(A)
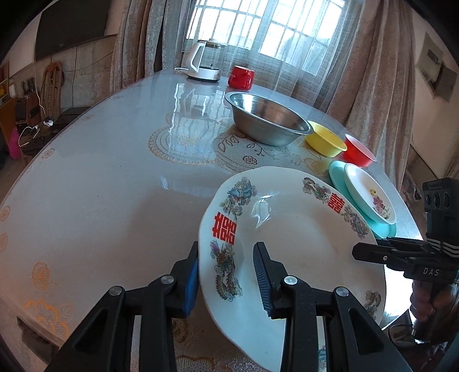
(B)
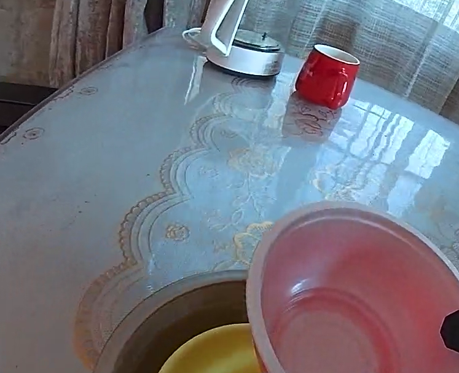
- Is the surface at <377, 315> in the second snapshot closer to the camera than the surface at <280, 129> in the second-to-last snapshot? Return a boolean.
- True
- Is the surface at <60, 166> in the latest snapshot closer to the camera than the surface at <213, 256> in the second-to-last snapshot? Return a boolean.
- False
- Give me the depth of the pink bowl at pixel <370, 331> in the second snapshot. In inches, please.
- Roughly 6.7 inches
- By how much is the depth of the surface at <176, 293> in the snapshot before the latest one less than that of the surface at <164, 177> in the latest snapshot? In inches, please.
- 11.5 inches
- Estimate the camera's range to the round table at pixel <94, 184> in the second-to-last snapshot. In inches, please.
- Roughly 6.0 inches
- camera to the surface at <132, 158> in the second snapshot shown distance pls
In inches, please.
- Roughly 14.9 inches
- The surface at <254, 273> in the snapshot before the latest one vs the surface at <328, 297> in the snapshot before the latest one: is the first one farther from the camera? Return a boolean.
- True
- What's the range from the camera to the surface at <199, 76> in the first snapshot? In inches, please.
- Roughly 20.6 inches
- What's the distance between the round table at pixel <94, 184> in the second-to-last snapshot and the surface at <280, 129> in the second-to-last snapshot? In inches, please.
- Roughly 10.0 inches
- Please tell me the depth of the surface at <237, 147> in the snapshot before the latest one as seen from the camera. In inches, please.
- Roughly 10.3 inches
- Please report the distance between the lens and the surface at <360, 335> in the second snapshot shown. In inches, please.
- Roughly 6.7 inches
